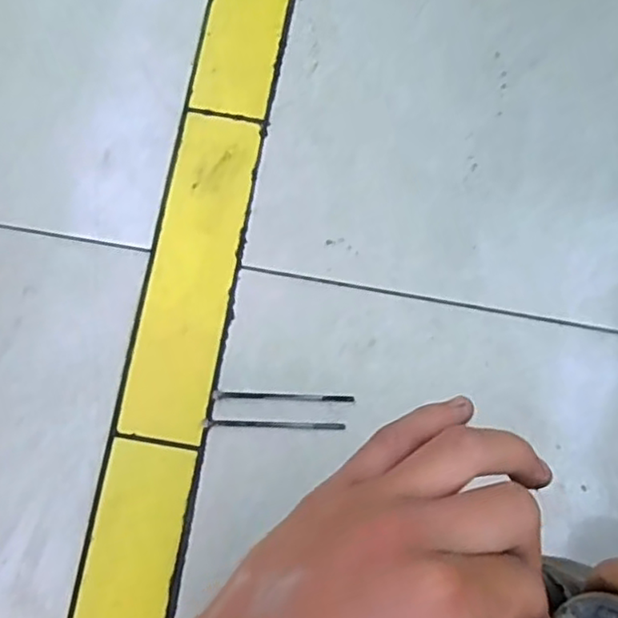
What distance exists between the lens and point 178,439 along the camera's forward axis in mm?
539

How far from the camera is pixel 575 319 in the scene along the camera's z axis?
56.6 centimetres

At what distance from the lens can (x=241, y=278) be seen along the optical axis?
0.57 metres

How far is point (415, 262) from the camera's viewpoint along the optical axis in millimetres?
570

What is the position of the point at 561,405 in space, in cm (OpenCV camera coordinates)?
(22.0, 8.4, 55.0)

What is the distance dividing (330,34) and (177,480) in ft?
1.42

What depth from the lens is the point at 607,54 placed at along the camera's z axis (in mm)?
601

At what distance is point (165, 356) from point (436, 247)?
0.859ft

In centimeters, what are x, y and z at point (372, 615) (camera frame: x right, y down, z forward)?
(1.7, 8.4, 17.3)

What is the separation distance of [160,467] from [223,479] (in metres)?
0.06

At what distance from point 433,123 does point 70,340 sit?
385 mm

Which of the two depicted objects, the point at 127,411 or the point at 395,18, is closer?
the point at 127,411

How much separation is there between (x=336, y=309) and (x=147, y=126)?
24.5cm

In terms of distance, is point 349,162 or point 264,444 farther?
point 349,162

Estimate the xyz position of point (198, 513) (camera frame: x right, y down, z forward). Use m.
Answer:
(-0.091, 0.170, 0.524)

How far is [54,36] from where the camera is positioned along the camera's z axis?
2.007ft

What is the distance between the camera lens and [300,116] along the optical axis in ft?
1.94

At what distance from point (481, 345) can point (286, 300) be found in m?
0.18

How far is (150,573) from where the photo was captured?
1.702ft

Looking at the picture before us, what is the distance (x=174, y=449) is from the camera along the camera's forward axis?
0.54m

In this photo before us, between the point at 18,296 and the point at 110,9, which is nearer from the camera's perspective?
the point at 18,296
